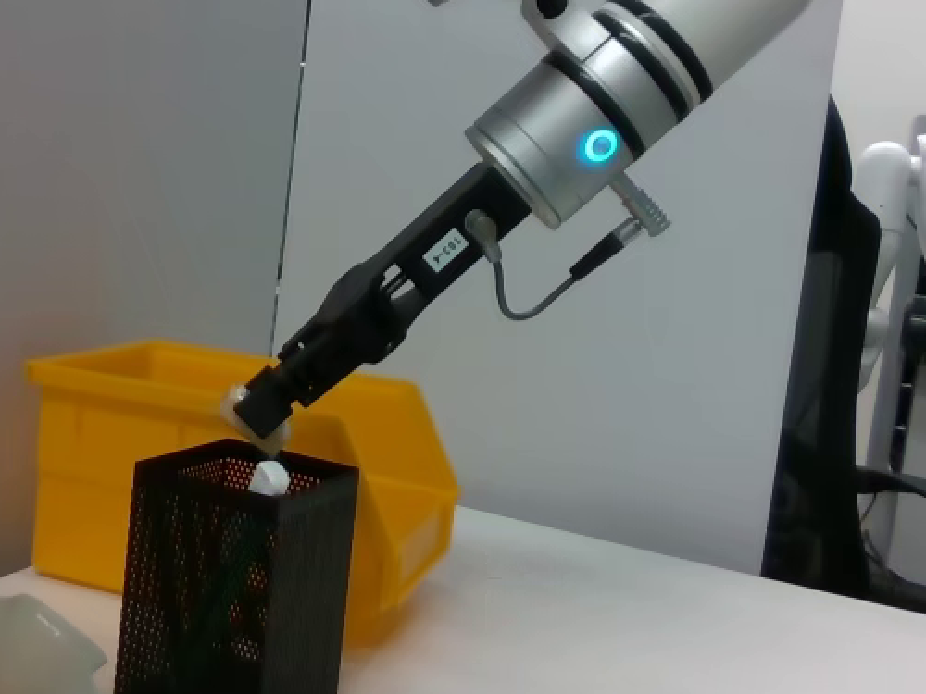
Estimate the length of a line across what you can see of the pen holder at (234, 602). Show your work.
Actual size: about 9.3 cm
Edges: (126, 576), (344, 596)
Size in pixels = sqrt((344 - 126)^2 + (596 - 576)^2) = 219 px
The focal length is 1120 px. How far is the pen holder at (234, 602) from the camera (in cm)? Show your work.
Depth = focal length * actual size / size in pixels = 1120 * 9.3 / 219 = 47.6 cm
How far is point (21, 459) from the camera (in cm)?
67.5
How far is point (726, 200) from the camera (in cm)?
83.3
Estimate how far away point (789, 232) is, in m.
0.82
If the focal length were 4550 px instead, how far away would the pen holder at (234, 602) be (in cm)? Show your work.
Depth = focal length * actual size / size in pixels = 4550 * 9.3 / 219 = 193.2 cm
